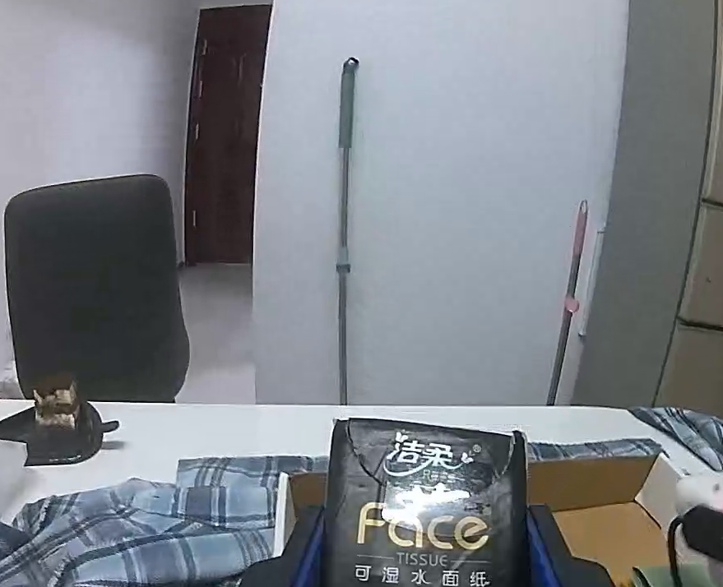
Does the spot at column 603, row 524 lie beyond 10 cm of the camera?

yes

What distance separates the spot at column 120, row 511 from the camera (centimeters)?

24.9 cm

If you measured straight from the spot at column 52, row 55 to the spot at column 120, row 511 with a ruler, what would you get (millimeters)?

2537 mm

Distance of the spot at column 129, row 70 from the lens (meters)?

2.743 m

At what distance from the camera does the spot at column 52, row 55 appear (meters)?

1.919 m

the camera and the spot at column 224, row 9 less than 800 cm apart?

yes

